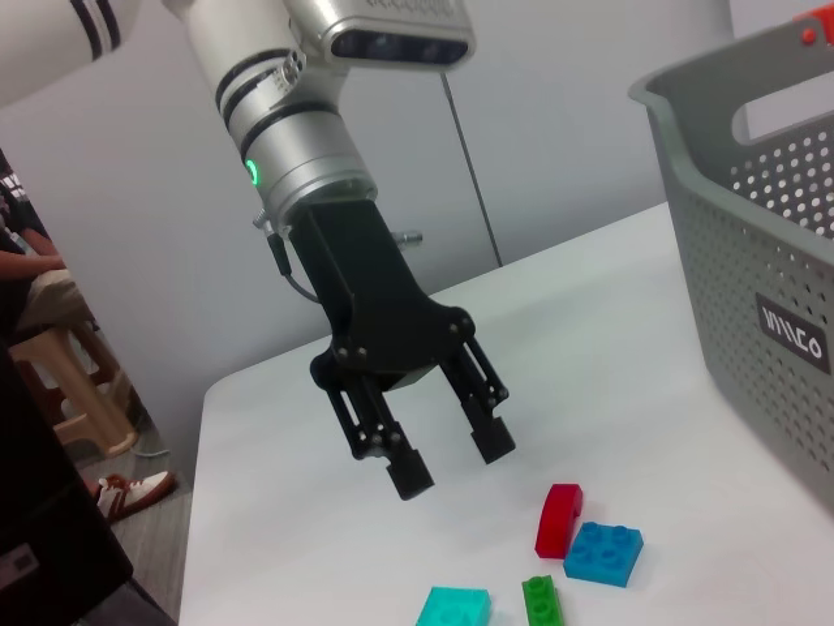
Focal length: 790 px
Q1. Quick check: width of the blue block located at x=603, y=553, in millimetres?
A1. Around 34 mm across.

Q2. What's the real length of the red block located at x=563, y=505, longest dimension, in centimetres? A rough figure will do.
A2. I'd guess 4 cm.

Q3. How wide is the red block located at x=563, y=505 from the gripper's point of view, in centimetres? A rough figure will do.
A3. Close to 2 cm.

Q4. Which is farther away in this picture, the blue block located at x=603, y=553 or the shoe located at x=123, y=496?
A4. That would be the shoe.

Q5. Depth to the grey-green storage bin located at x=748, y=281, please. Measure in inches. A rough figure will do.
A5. Its depth is about 15 in.

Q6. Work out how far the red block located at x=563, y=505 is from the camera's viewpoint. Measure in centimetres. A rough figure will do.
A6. It's 43 cm away.

